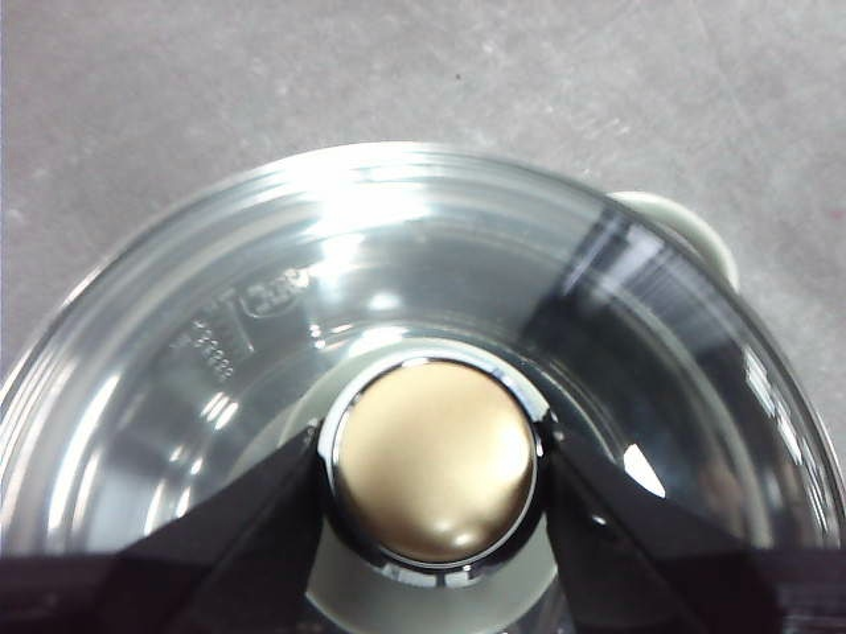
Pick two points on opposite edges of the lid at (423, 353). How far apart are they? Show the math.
Physical size: about 22.9 cm
Edges: (29, 353), (777, 353)
Size in the image = 777 - 29 = 748 px
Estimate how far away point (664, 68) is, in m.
0.46
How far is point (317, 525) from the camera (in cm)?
11.4
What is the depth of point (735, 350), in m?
0.20
